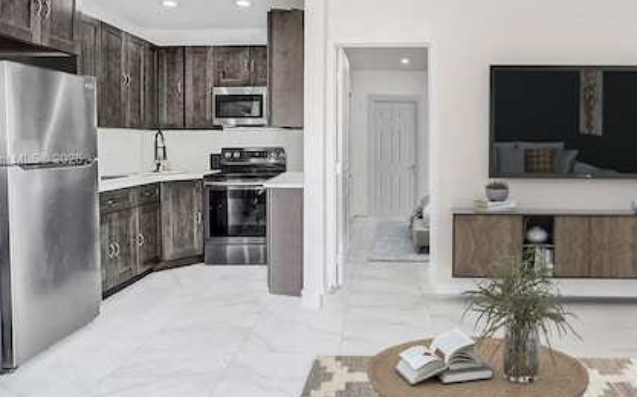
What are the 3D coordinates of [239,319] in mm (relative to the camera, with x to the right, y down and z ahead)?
(-537, 832, 4361)

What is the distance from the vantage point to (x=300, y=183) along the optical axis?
15.9ft

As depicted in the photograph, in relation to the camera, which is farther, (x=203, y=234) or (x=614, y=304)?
(x=203, y=234)

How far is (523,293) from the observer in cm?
210

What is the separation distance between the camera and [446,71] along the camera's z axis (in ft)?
15.6

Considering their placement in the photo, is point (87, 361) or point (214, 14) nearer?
point (87, 361)

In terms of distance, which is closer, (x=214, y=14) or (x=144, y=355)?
(x=144, y=355)

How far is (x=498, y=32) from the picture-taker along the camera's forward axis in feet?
15.4

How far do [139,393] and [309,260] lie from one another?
5.47ft

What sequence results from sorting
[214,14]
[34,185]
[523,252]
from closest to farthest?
[34,185]
[523,252]
[214,14]

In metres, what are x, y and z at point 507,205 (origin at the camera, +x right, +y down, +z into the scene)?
(1.43, 0.05, 4.52)

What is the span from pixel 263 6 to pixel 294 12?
46 cm

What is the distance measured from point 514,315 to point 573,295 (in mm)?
3021

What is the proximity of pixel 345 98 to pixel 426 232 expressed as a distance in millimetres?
1678

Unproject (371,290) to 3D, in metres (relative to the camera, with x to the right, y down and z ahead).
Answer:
(0.45, 0.76, 5.07)

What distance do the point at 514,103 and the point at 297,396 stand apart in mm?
2844

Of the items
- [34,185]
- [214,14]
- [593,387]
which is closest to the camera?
[593,387]

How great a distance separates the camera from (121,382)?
11.0 feet

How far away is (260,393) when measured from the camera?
313 centimetres

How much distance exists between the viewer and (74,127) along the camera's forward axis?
3.97 m

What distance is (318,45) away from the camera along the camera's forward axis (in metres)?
4.43

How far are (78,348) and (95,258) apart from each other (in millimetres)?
642

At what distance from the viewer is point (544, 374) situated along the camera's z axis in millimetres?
2219
